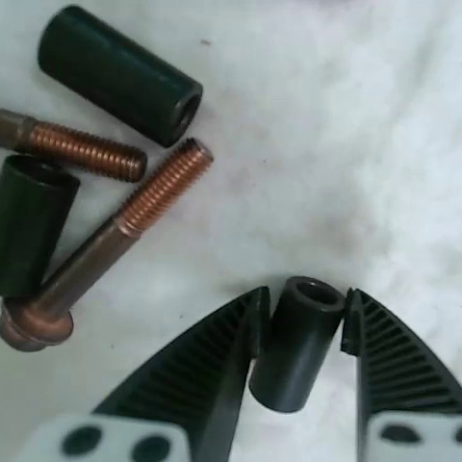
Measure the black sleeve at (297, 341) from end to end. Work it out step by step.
Real span ≈ 4.0 cm
Endpoints: (270, 409), (321, 282)
Apparent span = √((321 - 270)² + (409 - 282)²) = 137 px
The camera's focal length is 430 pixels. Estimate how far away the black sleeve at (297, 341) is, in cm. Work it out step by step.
Distance = focal length × real span / apparent span = 430 × 4.0 / 137 = 12.6 cm
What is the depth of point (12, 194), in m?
0.112
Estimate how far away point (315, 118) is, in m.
0.123
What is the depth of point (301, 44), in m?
0.118
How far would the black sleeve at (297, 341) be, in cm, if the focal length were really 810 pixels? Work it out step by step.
Distance = focal length × real span / apparent span = 810 × 4.0 / 137 = 23.6 cm
